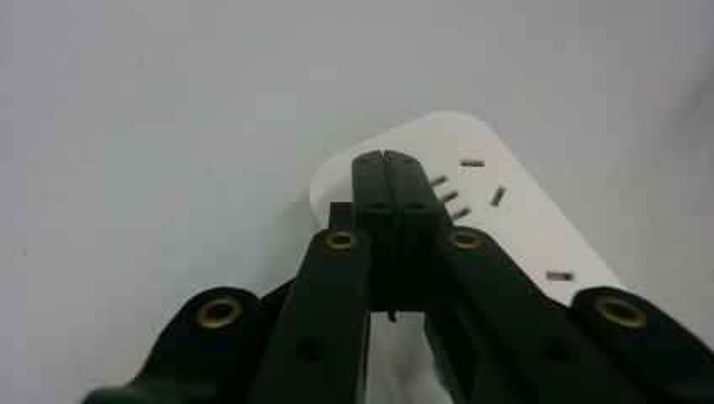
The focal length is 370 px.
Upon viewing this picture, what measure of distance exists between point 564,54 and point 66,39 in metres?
0.27

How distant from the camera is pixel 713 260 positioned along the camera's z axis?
134mm

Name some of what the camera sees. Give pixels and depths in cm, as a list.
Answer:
- socket [452, 197]: 11.5 cm

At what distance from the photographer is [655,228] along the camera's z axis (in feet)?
0.46

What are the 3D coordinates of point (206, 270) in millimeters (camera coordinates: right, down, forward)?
(-56, 26, 137)

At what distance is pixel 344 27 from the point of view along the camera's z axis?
202 millimetres

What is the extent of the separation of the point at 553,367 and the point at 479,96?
0.15 m

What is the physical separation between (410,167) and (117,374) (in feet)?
0.39

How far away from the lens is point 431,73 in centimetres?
18.3

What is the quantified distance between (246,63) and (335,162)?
0.10 meters

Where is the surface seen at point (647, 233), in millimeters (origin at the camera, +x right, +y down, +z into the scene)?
(113, 12, 139)

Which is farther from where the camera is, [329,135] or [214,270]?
[329,135]

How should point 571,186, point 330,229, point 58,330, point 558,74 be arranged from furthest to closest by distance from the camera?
point 558,74
point 571,186
point 58,330
point 330,229

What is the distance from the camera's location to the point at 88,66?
193 millimetres

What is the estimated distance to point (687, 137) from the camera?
16.0 centimetres

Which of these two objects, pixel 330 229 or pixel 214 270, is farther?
pixel 214 270

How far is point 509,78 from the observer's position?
0.18 meters

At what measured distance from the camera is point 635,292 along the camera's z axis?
12.9cm
